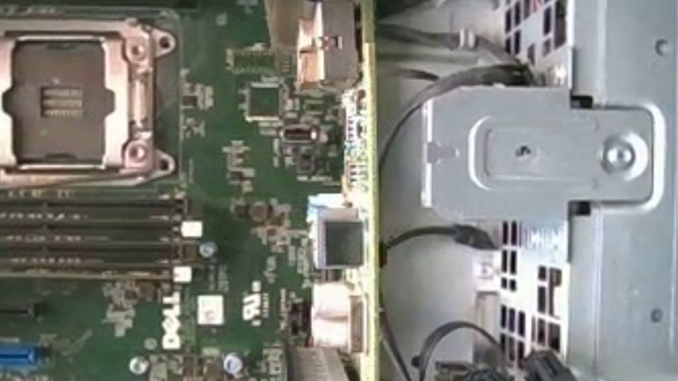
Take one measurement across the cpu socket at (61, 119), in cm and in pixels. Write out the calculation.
Physical size ~ 7.5 cm
Edges: (60, 185), (63, 20)
Size in pixels = sqrt((63 - 60)**2 + (185 - 20)**2) = 165 px
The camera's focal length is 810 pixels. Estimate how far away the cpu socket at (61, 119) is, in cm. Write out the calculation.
Depth = focal length * physical size / size in pixels = 810 * 7.5 / 165 = 36.8 cm
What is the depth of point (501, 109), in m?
0.29
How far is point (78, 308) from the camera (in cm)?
37.0
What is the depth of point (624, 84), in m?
0.30
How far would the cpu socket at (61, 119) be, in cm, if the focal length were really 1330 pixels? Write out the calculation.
Depth = focal length * physical size / size in pixels = 1330 * 7.5 / 165 = 60.5 cm
